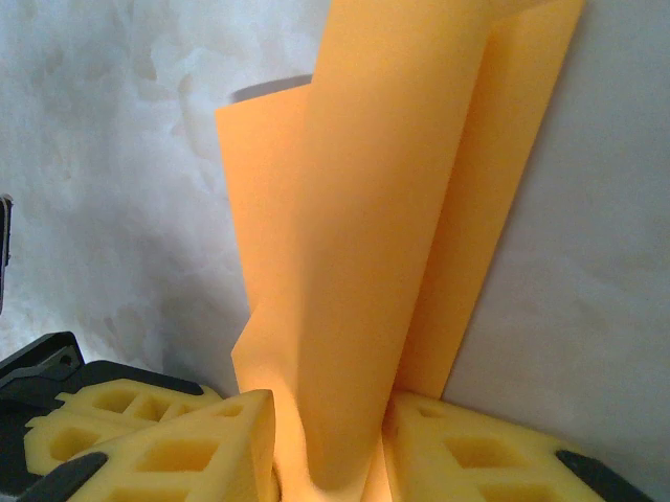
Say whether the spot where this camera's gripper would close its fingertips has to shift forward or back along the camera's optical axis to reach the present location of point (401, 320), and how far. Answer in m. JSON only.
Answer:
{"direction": "back", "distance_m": 0.019}

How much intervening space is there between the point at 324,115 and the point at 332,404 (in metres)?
0.056

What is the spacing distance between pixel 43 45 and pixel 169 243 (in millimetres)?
111

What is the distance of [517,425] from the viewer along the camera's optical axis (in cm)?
7.3

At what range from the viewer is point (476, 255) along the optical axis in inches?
2.83

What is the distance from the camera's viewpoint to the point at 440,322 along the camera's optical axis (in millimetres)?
79

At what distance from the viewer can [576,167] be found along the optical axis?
0.061 meters

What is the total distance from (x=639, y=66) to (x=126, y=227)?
0.158 metres

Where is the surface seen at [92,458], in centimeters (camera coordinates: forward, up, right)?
(6.3, -3.1, -3.7)

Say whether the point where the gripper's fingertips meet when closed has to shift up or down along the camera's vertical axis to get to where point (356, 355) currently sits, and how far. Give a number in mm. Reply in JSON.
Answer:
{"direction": "up", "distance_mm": 17}

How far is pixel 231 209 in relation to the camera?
11.2cm

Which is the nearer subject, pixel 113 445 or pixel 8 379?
pixel 113 445

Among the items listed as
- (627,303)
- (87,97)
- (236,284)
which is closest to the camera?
(627,303)

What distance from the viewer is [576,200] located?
62mm

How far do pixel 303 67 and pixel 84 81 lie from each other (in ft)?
0.368

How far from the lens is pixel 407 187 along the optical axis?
0.215 ft

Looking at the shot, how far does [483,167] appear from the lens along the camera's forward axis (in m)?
0.067

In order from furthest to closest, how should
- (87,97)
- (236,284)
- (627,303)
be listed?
(87,97)
(236,284)
(627,303)

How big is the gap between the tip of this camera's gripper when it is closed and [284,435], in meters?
0.018

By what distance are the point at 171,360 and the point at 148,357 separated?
0.019 m

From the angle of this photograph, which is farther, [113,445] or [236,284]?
[236,284]

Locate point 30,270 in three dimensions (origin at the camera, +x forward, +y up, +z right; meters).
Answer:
(0.249, -0.009, -0.186)

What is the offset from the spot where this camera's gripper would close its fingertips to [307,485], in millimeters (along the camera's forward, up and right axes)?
(5, -20, -7)

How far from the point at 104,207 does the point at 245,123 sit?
0.098m

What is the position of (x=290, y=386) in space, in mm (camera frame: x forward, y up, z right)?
(96, -31, -10)

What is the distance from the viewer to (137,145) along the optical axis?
13.9cm

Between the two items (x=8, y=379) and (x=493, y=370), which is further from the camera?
(x=8, y=379)
